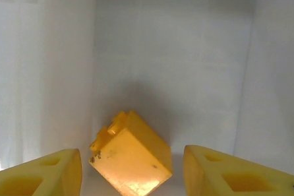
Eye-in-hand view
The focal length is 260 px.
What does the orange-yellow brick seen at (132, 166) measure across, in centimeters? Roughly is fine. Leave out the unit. 5
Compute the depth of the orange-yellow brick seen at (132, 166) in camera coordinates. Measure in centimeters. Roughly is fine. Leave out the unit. 15
